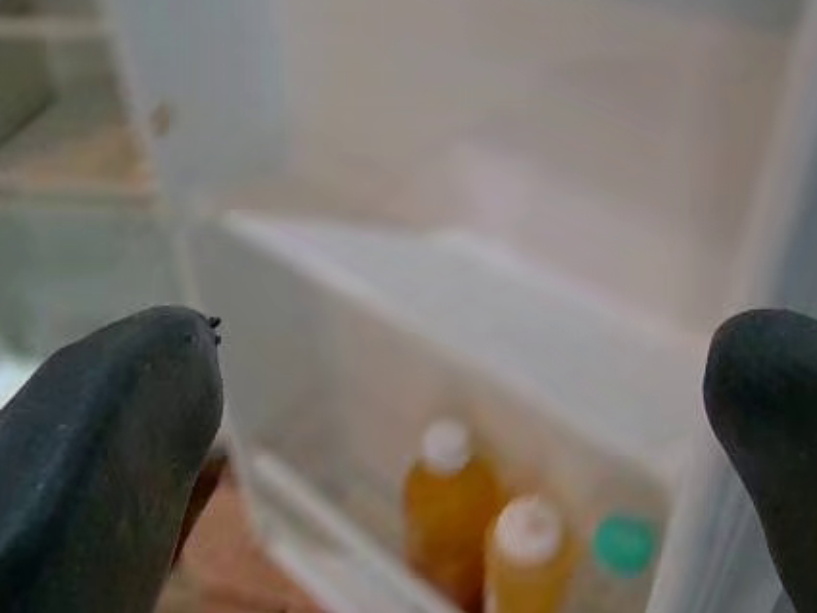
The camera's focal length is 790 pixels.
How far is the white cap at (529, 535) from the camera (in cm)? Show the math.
Real size: about 3.9 cm
Endpoints: (529, 496), (529, 563)
Size in pixels = 563 - 496 = 67 px
Distance from the camera = focal length * real size / size in pixels = 790 * 3.9 / 67 = 46.0 cm
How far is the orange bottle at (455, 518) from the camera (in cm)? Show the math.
Real size: about 5.8 cm
Endpoints: (404, 509), (489, 524)
Size in pixels = sqrt((489 - 404)^2 + (524 - 509)^2) = 86 px
Distance from the camera = focal length * real size / size in pixels = 790 * 5.8 / 86 = 53.3 cm
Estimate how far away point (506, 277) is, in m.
0.390
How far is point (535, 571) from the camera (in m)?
0.463
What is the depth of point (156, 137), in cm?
44.4
